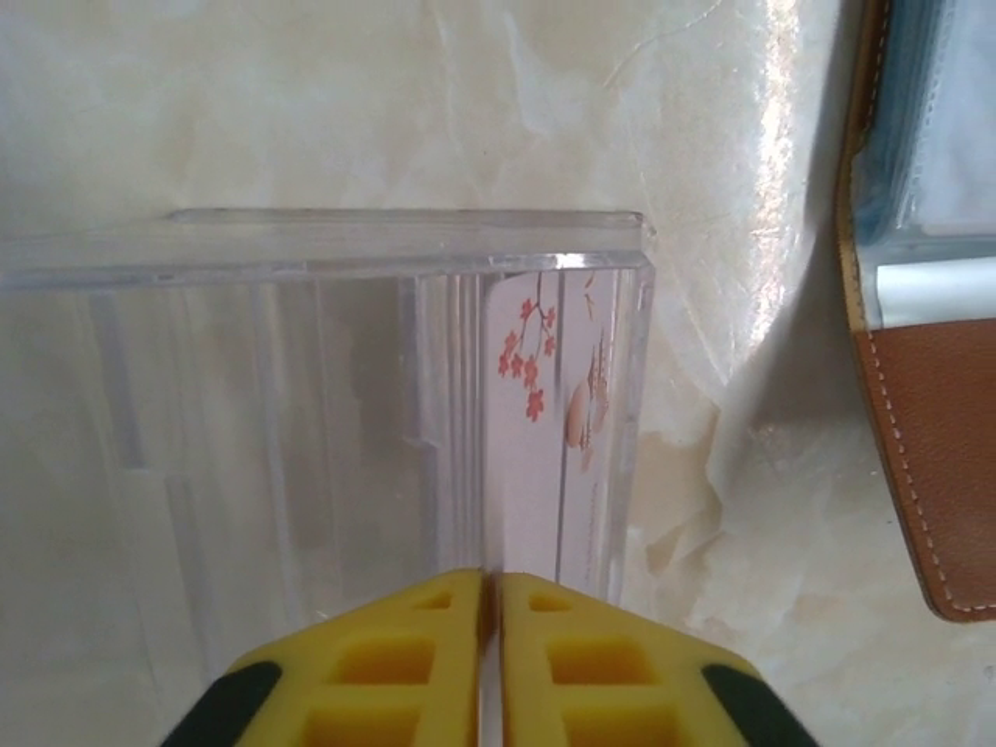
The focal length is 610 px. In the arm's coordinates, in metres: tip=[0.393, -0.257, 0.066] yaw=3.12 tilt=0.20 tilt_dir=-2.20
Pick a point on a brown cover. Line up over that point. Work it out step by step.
Brown cover: pixel (928, 377)
Going straight down, the gripper lands at: (470, 476)
Offset right in the image ≈ 0.093 m
Offset up in the image ≈ 0.025 m
Image right, in the arm's axes = (cos(yaw), sin(yaw)) = (cos(3.12), sin(3.12)) = (-1.000, 0.022)
Image up, in the arm's axes = (-sin(yaw), cos(yaw)) = (-0.022, -1.000)
Move = offset right · image right + offset up · image up = 0.093 · (-1.000, 0.022) + 0.025 · (-0.022, -1.000) = (-0.094, -0.023) m
Goal = tip + move = (0.393, -0.257) + (-0.094, -0.023) = (0.299, -0.280) m
Length of the move = √((-0.094)² + (-0.023)²) = 0.097 m
Lined up before the move (within 0.02 m)? 0.097 ≥ 0.02, so no
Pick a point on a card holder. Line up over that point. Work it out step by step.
Card holder: pixel (918, 164)
Going straight down, the gripper lands at: (470, 476)
Offset right in the image ≈ 0.085 m
Offset up in the image ≈ 0.066 m
Image right, in the arm's axes = (cos(yaw), sin(yaw)) = (cos(3.12), sin(3.12)) = (-1.000, 0.022)
Image up, in the arm's axes = (-sin(yaw), cos(yaw)) = (-0.022, -1.000)
Move = offset right · image right + offset up · image up = 0.085 · (-1.000, 0.022) + 0.066 · (-0.022, -1.000) = (-0.086, -0.064) m
Goal = tip + move = (0.393, -0.257) + (-0.086, -0.064) = (0.307, -0.321) m
Length of the move = √((-0.086)² + (-0.064)²) = 0.107 m
Lined up before the move (within 0.02 m)? 0.107 ≥ 0.02, so no
